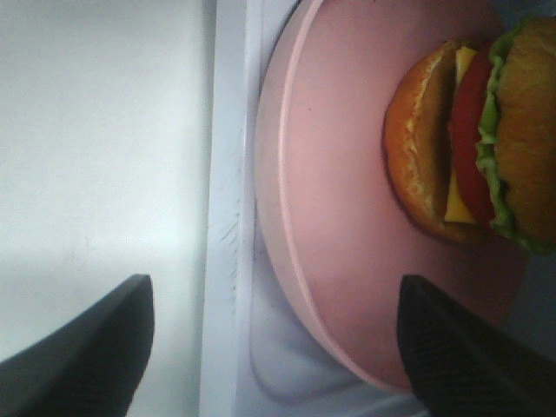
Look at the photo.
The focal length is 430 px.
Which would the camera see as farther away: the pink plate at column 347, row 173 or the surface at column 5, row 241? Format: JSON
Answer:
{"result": "pink plate at column 347, row 173"}
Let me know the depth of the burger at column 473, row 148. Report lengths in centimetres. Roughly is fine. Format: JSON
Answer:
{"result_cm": 20}
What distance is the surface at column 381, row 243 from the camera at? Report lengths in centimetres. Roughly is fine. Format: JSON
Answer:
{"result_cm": 23}
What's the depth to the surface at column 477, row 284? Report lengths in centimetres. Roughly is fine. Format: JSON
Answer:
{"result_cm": 26}
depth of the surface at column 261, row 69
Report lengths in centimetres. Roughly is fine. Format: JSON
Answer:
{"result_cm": 18}
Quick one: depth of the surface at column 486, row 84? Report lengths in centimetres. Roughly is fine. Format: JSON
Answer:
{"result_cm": 20}
